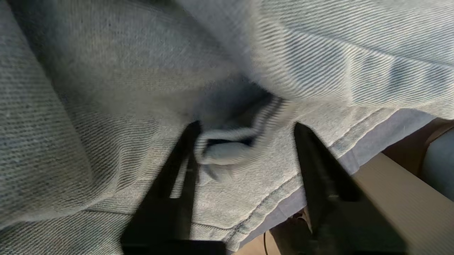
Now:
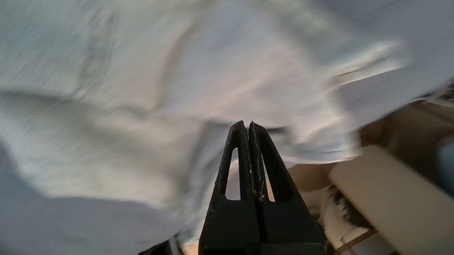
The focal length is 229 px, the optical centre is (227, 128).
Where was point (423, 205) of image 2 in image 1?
[414, 201]
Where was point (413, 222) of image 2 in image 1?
[407, 219]
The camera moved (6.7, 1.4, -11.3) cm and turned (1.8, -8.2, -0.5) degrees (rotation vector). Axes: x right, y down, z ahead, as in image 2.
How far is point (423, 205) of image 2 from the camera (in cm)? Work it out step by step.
In image 1: (414, 201)
Lens distortion: small
With the camera's turn undone = (414, 201) rotated by (-1.8, 8.2, 0.5) degrees = (478, 222)
Disparity in x = 478 - 423 = 55 px
Pixels from centre = 478 - 227 = 251 px
Depth = (focal length * move right - pixels from centre * move ahead) / disparity = (229 * 6.7 - 251 * (-11.3)) / 55 = (1534.3 - (-2836.3)) / 55 = 4370.6 / 55 = 79.5 cm
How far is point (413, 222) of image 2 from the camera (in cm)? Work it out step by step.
In image 1: (407, 219)
Lens distortion: small
With the camera's turn undone = (407, 219) rotated by (-1.8, 8.2, 0.5) degrees = (470, 243)
Disparity in x = 470 - 413 = 57 px
Pixels from centre = 470 - 227 = 243 px
Depth = (focal length * move right - pixels from centre * move ahead) / disparity = (229 * 6.7 - 243 * (-11.3)) / 57 = (1534.3 - (-2745.9)) / 57 = 4280.2 / 57 = 75.1 cm
